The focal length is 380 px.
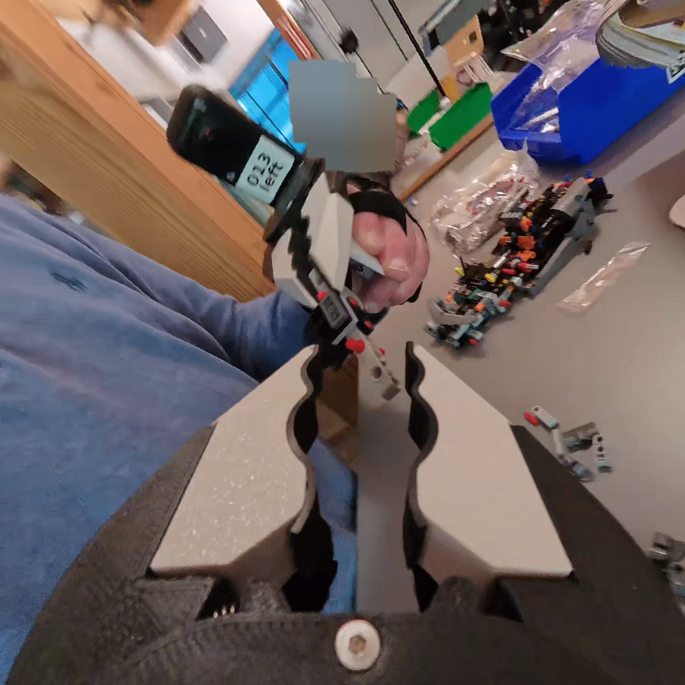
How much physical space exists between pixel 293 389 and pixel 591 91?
566 mm

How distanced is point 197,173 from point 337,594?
814mm

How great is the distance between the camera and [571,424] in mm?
282

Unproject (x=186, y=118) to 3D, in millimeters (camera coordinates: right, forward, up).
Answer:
(-95, 256, 134)

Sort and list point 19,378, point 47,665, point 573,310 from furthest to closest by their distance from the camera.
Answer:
point 573,310 > point 19,378 > point 47,665

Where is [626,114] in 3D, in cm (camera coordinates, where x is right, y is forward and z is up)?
(35.4, 48.7, 27.8)

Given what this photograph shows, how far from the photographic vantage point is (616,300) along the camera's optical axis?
33.3 cm

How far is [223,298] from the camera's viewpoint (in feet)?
1.644

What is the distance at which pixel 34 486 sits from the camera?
204 millimetres

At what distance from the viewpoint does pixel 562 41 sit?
0.506m

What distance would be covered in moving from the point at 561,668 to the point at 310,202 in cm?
24.4

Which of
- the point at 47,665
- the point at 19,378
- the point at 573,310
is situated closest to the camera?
the point at 47,665

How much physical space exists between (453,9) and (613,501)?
1956 millimetres

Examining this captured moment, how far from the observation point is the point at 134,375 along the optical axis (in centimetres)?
30.5

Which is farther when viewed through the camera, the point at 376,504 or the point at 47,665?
the point at 376,504

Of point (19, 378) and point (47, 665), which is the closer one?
point (47, 665)

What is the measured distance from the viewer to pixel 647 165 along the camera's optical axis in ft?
1.407

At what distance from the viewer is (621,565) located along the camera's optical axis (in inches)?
2.22

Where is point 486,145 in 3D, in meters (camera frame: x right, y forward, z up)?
(0.603, 1.638, 0.795)

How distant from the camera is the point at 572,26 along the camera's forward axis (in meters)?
0.503

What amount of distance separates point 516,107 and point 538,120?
4.8 cm

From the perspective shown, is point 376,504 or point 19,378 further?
point 376,504

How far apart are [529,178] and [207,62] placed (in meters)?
6.160
